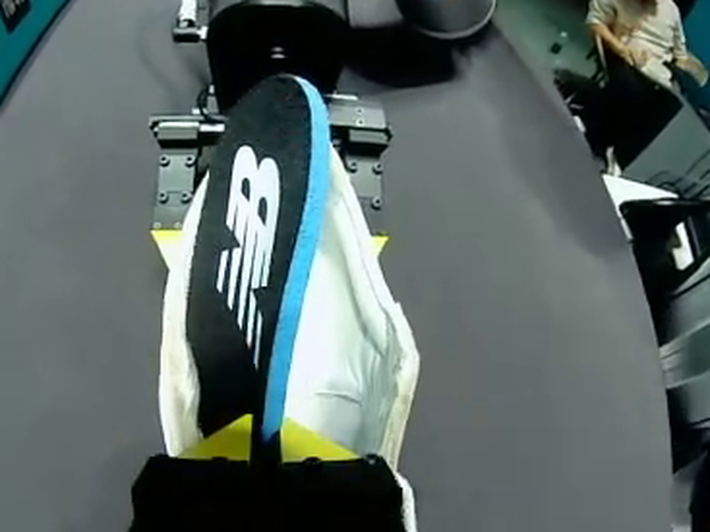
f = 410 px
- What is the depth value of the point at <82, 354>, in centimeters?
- About 19.4 centimeters
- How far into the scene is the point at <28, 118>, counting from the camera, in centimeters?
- About 25.0 centimeters
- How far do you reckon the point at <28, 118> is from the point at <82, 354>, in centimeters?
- About 22.4 centimeters
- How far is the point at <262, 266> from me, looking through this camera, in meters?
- About 0.115 meters
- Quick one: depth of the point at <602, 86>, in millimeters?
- About 1734 millimeters
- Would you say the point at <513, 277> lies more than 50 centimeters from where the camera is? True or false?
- False
